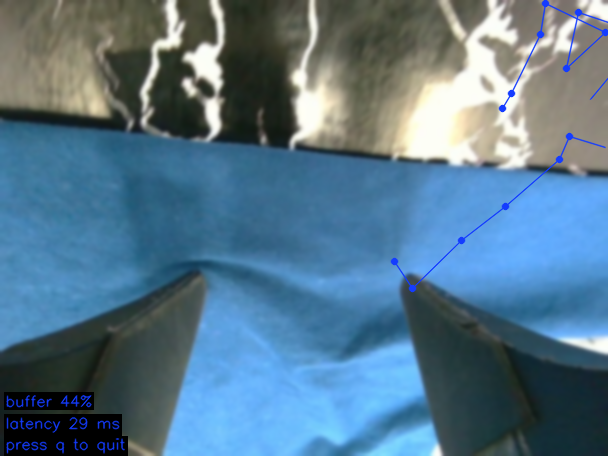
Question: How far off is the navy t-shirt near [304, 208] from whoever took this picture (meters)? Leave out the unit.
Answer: 0.141

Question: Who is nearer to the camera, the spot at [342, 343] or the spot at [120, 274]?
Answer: spot at [120, 274]

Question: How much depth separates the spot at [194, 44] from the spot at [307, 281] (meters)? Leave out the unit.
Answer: 0.057

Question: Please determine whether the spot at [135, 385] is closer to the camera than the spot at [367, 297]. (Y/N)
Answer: Y

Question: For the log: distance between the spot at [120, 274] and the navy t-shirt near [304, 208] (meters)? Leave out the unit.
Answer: 0.076

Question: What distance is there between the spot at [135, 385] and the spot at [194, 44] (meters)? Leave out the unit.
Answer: 0.093

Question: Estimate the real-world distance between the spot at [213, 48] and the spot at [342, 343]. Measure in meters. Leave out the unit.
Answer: 0.143

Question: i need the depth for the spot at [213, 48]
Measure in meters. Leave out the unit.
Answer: 0.106

